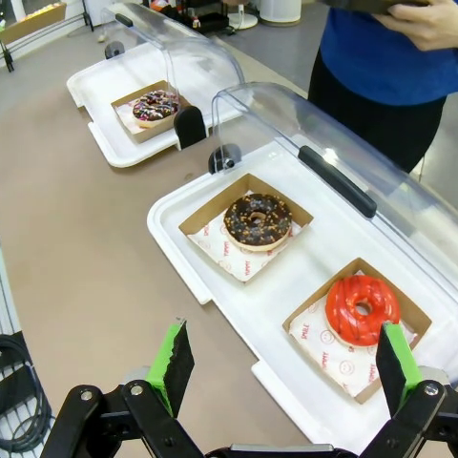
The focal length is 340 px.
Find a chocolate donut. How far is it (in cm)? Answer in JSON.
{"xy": [259, 218], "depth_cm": 47.9}
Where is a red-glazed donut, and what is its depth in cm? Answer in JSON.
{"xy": [364, 291], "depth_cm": 40.9}
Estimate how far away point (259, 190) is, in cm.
52.3
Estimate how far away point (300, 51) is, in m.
2.544
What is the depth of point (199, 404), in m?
0.366
